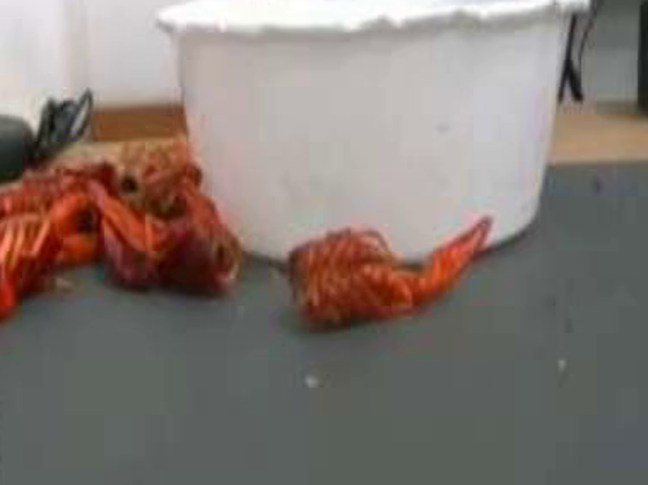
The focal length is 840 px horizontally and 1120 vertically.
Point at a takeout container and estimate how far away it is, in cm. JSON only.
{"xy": [385, 108], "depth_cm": 36.1}
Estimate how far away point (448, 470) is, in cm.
24.7
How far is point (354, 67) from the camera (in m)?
0.355
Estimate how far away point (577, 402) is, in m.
0.277
